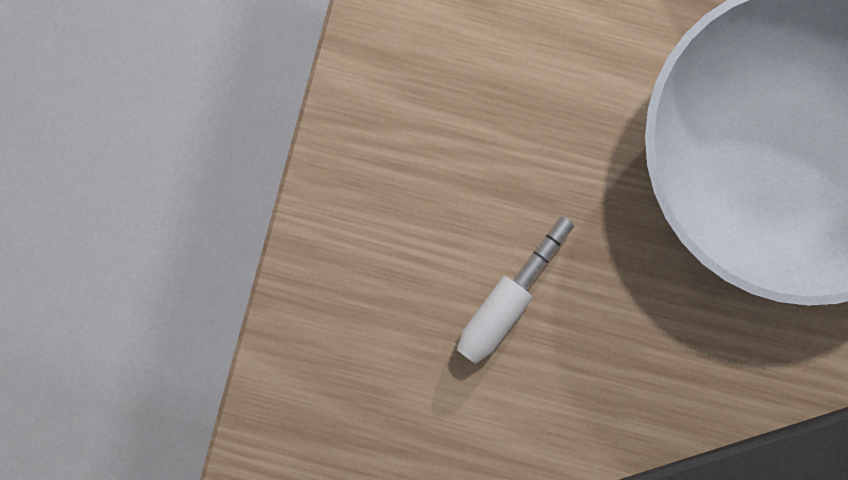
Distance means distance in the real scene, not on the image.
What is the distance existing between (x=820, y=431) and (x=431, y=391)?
5.40 inches

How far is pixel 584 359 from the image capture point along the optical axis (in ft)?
1.17

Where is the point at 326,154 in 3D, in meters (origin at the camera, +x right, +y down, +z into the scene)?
(-0.036, -0.031, 0.360)

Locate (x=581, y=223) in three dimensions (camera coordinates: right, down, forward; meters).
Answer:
(0.058, -0.006, 0.358)

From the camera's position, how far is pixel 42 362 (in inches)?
44.84

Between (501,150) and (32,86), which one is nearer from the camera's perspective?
(501,150)

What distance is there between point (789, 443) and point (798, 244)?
7.0 cm

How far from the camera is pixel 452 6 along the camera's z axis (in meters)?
0.36

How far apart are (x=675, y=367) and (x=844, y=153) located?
9.9 centimetres

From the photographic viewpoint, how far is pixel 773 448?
0.34 metres

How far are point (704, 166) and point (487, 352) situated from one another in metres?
0.10

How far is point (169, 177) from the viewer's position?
1.15 metres

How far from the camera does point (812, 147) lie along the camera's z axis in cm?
35.5

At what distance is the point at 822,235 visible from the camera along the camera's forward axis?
1.151 feet

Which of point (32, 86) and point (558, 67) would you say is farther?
point (32, 86)

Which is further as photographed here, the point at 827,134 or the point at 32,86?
the point at 32,86

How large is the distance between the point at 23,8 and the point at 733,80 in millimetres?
1022

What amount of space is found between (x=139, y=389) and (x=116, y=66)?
0.38 m

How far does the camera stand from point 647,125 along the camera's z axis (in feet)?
1.08

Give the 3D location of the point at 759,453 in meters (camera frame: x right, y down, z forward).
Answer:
(0.117, 0.075, 0.343)

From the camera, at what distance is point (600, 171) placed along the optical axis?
35.9cm
